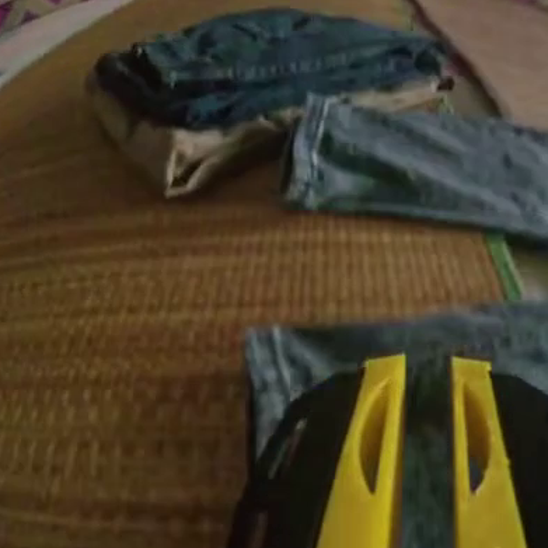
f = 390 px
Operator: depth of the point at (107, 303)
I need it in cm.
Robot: 32.0 cm
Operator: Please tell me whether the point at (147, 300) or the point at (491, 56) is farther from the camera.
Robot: The point at (491, 56)
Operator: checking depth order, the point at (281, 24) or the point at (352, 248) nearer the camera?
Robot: The point at (352, 248)
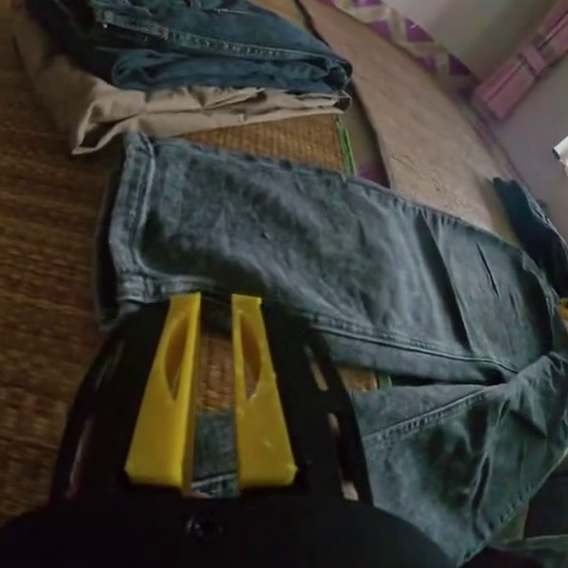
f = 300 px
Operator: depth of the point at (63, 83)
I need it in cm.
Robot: 17.4 cm
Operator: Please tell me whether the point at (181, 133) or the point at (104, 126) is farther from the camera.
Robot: The point at (181, 133)
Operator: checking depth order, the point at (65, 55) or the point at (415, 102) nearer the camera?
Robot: The point at (65, 55)
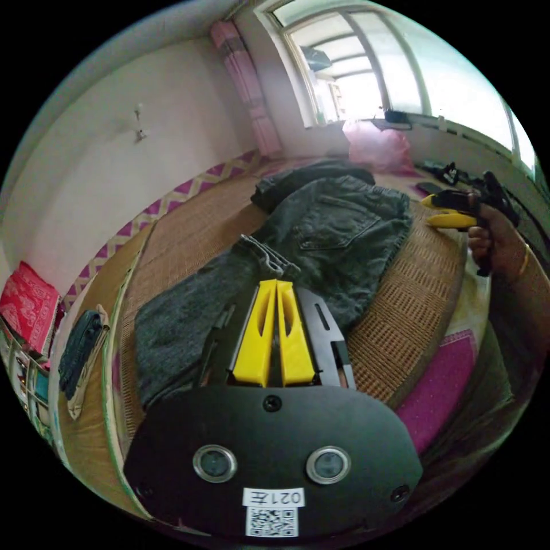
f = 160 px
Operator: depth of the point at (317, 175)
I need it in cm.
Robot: 48.9 cm
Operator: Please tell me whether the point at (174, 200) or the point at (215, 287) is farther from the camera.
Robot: The point at (174, 200)
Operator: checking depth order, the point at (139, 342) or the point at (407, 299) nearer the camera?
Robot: The point at (407, 299)
